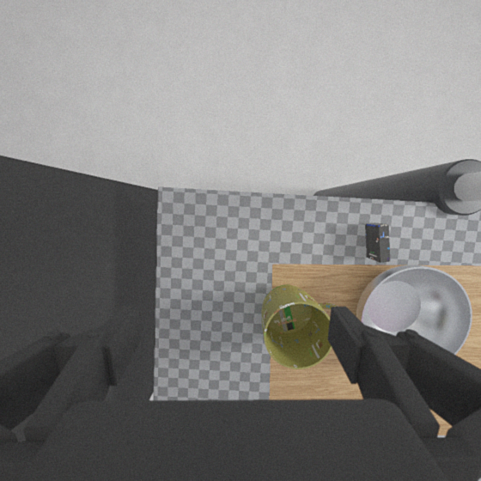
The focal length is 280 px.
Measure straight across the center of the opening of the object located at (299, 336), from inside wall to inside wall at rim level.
Approx. 3.7 in.
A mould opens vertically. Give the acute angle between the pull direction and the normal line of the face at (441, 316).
Approx. 51°.
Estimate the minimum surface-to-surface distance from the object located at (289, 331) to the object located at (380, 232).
Approx. 3.7 in.
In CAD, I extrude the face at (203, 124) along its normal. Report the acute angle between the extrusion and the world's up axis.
Approx. 0°.
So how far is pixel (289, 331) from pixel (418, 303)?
Approx. 9.0 in.
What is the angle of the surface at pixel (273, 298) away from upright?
Approx. 3°.
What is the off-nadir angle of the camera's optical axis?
Approx. 7°.
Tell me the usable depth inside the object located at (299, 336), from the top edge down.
Approx. 3.8 in.
